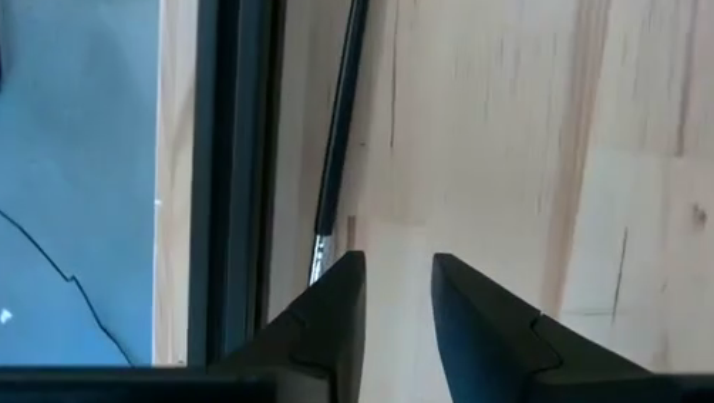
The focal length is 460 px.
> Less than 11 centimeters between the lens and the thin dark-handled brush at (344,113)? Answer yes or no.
No
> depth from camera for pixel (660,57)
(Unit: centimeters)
12.3 centimeters
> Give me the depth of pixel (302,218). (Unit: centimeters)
14.8 centimeters
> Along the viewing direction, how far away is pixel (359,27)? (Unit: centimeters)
13.5 centimeters
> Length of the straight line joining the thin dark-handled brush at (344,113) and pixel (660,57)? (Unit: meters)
0.088 meters
